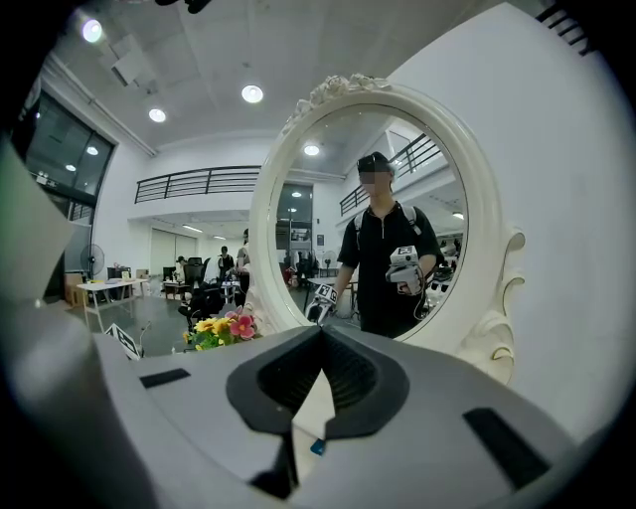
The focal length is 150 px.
**Question:** Could you work out the distance between the spot at pixel [201, 212] and the spot at pixel [255, 261] (cm)? Reply in plain English.
**Answer:** roughly 445cm

**Question:** Could you work out the distance between the spot at pixel [447, 176] and the spot at pixel [317, 210] (cm)? Reply in plain English.
**Answer:** roughly 383cm

**Question:** Could you work out the distance between the spot at pixel [307, 217] and the spot at pixel [264, 212] (cm)? Reply in plain English.
**Answer:** roughly 488cm

**Question:** Which object, the spot at pixel [447, 176] or the spot at pixel [228, 329], has more distance to the camera? Reply in plain English.
**Answer:** The spot at pixel [447, 176] sits farther back.

